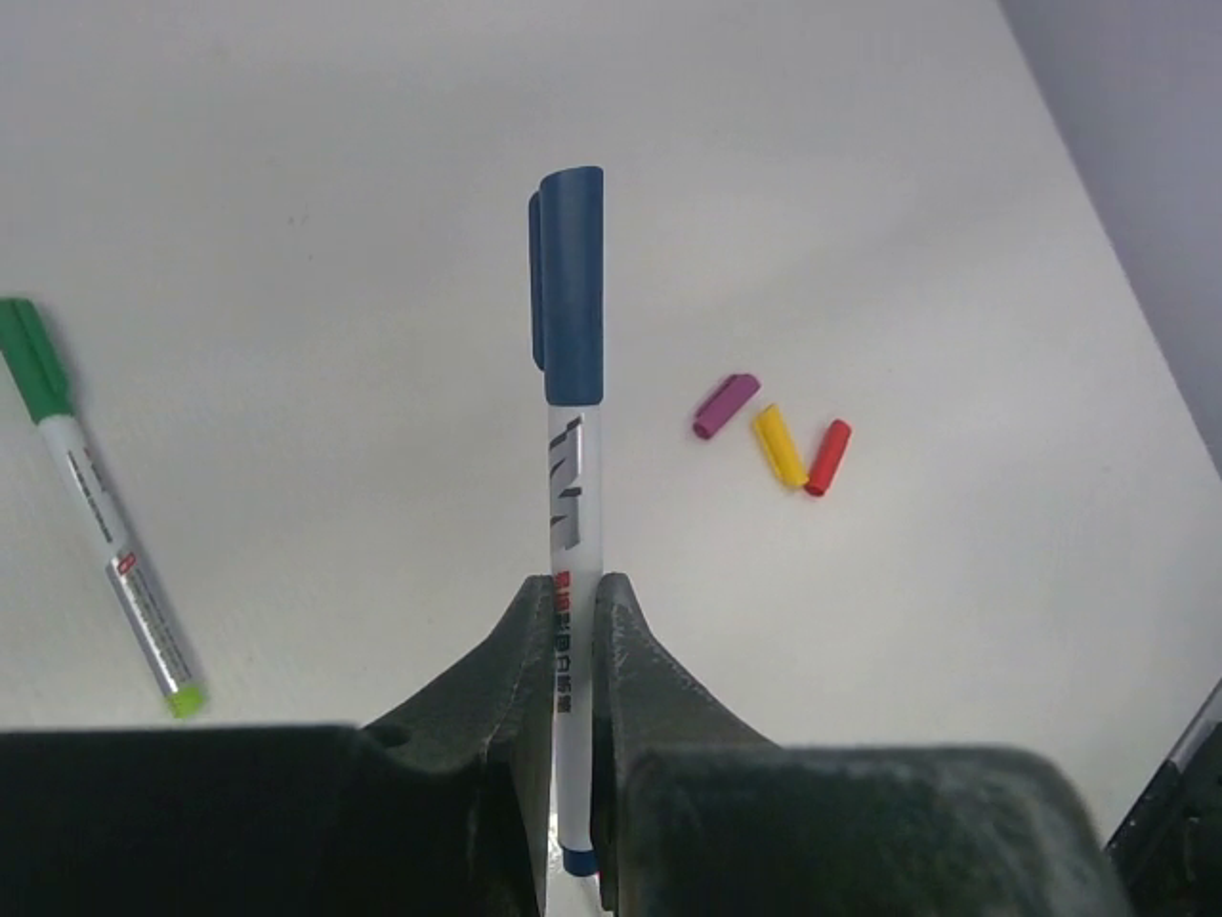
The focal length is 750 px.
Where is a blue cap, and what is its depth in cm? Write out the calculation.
Pixel: (571, 287)
Endpoints: (566, 170), (566, 405)
Apparent size = 405 - 170 = 235 px
Real size ~ 4.1 cm
Depth = focal length * real size / apparent size = 750 * 4.1 / 235 = 13.1 cm
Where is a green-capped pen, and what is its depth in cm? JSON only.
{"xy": [105, 535], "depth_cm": 22.6}
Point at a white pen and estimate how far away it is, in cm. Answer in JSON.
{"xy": [569, 499], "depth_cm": 13.9}
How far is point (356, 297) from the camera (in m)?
0.287
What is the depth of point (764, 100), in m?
0.420
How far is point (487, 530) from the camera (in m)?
0.292
